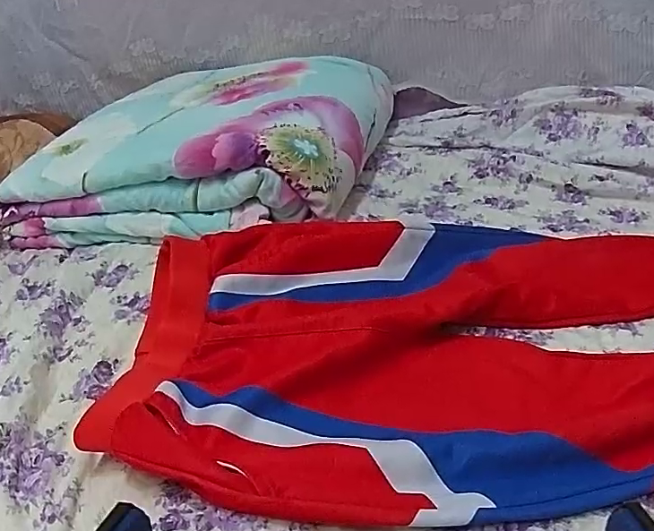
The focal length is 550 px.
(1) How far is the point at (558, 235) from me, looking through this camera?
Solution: 0.568 m or so.
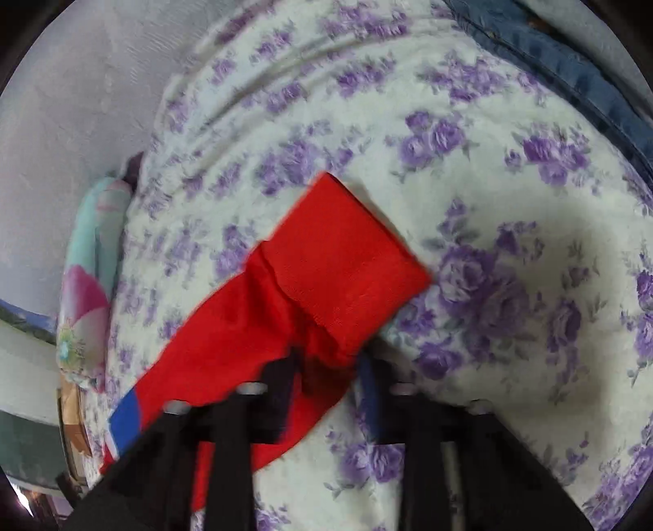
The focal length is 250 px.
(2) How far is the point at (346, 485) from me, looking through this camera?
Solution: 0.094 m or so.
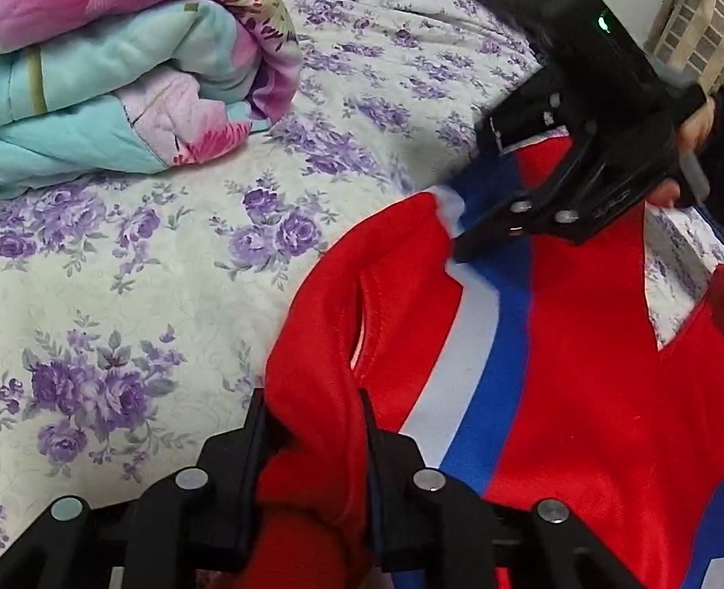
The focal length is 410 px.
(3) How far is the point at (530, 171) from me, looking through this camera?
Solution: 0.238 m or so.
